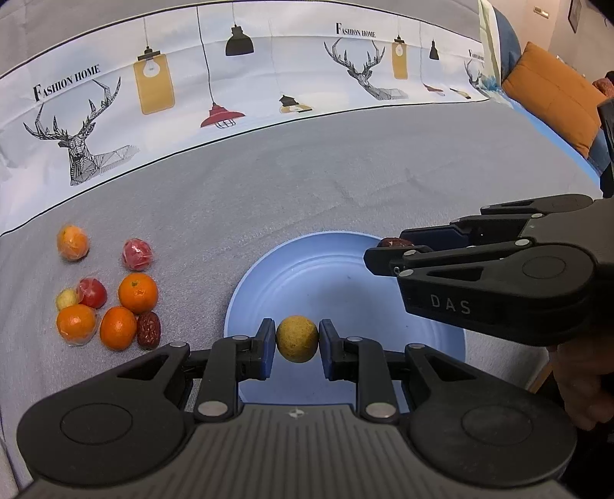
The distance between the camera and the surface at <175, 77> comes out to 391 mm.
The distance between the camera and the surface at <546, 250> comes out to 88 mm.
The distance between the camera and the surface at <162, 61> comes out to 367 mm.
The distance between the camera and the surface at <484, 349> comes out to 230 mm.
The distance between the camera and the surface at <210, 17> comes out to 362 mm.
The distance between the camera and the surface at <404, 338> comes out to 231 mm.
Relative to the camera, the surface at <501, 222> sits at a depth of 141 mm.
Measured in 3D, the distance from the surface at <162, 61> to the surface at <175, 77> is 43 mm.
